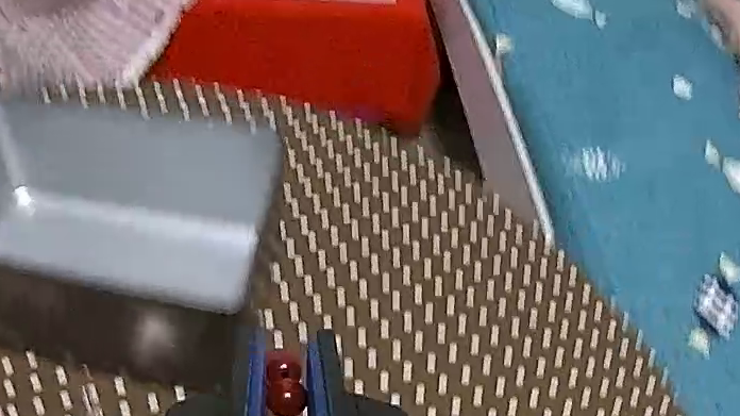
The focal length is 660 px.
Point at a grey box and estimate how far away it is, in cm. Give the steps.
Pixel: (102, 237)
Edges: (58, 360), (109, 108)
Size in the image = √((109 − 58)² + (360 − 108)²) = 257 px
True size ≈ 11.2 cm
Depth = focal length × true size ÷ size in the image = 660 × 11.2 ÷ 257 = 28.8 cm
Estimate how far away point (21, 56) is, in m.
0.902
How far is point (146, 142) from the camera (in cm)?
29.2
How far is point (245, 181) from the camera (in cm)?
29.8
